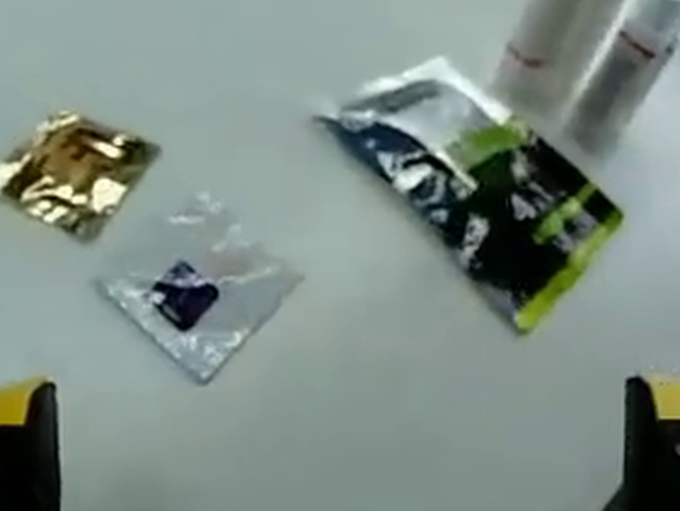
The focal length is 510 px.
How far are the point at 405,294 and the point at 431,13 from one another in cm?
26.0

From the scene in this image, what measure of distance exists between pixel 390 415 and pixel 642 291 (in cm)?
16.3

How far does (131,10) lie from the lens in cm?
29.1

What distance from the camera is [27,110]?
22.5 centimetres

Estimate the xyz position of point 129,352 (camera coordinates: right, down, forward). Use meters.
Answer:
(-0.077, 0.038, 0.176)

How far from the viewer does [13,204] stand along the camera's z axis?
195mm

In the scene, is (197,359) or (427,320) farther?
(427,320)

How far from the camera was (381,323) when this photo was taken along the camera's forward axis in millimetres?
208

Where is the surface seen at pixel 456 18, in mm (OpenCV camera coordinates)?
(96, -188, 374)

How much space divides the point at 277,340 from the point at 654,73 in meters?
0.270

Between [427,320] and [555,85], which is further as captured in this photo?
[555,85]

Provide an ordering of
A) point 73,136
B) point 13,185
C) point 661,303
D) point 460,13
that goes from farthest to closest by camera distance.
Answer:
point 460,13 > point 661,303 > point 73,136 > point 13,185

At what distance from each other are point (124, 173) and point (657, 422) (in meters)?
0.222

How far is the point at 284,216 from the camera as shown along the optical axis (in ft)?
0.745

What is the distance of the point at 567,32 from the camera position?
27.9 centimetres

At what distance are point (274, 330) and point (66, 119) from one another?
0.152 m

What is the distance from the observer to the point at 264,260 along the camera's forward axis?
0.213m

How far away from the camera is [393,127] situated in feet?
0.897

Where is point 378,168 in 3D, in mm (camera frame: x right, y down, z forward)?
(20, -43, 254)

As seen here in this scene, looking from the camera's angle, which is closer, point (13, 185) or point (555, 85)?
point (13, 185)

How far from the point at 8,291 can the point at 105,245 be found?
47 mm

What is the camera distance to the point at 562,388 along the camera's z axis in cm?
20.7

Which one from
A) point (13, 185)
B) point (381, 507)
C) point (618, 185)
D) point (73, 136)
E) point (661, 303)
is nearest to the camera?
point (381, 507)
